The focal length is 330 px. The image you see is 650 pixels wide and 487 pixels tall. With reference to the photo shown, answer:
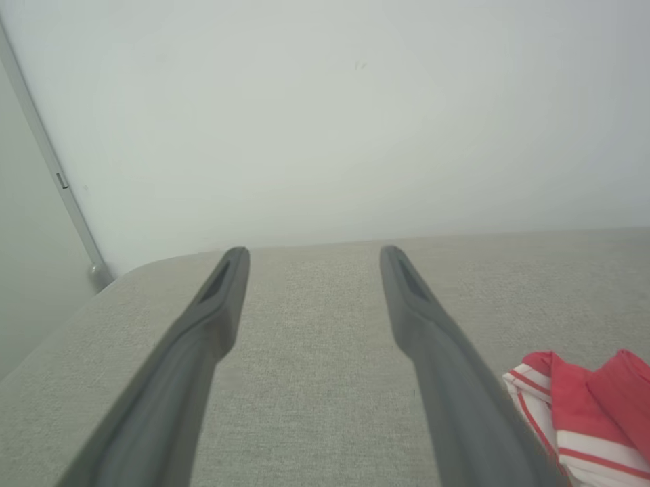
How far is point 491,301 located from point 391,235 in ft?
1.238

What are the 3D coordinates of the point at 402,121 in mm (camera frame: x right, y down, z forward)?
(142, -223, 595)

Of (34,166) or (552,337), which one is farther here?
(34,166)

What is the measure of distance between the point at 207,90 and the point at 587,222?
775 millimetres

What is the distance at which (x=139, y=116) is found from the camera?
653 millimetres

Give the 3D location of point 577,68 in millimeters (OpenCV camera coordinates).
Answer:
(421, -291, 523)

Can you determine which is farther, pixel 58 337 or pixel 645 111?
pixel 645 111

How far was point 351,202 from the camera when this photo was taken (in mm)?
678

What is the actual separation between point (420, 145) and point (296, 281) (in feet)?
1.211

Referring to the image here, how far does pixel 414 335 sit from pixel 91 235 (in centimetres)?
93.7

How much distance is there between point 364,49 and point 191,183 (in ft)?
1.419

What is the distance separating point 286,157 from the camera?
0.654 meters

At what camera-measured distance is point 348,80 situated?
576 millimetres

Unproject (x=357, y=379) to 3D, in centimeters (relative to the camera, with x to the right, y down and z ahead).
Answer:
(2.6, 10.8, 26.8)

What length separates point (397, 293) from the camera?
3.40 inches

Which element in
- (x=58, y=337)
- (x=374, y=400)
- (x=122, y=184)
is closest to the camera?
(x=374, y=400)

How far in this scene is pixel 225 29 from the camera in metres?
0.565

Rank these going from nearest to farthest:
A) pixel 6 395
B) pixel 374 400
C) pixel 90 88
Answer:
pixel 374 400 < pixel 6 395 < pixel 90 88

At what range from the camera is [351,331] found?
316 millimetres

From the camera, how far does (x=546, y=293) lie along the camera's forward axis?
33.1 cm

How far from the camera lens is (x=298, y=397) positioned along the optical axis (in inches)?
10.27

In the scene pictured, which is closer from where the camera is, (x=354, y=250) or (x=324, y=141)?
(x=354, y=250)

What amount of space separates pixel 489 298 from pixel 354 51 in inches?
18.09
